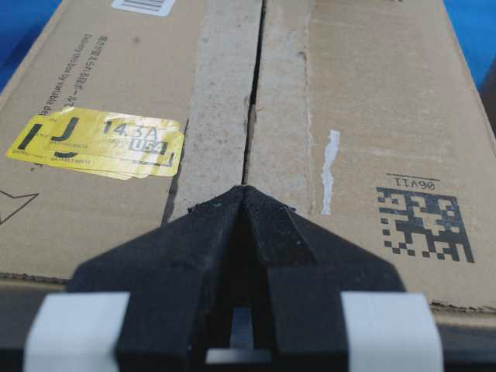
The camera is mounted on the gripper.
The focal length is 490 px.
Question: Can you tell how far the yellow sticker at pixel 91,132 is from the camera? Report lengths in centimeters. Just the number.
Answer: 20.0

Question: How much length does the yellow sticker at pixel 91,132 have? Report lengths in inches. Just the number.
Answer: 2.1

